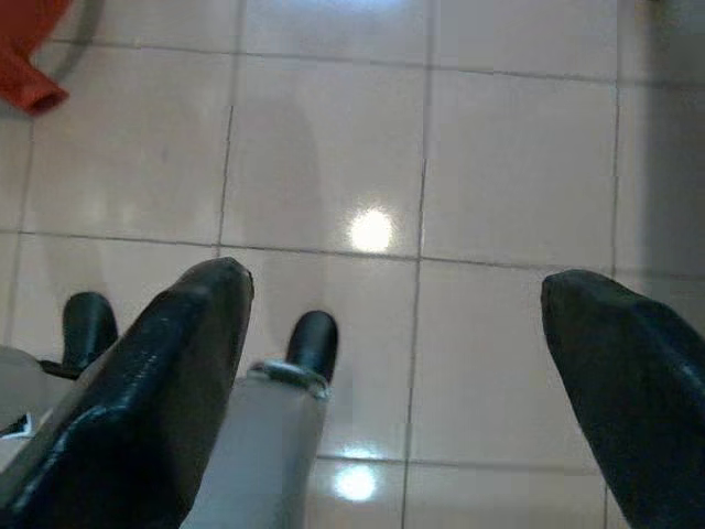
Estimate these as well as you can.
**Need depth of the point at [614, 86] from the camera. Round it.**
Roughly 68 cm

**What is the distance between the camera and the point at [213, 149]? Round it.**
Roughly 64 cm

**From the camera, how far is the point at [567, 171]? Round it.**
Roughly 67 cm

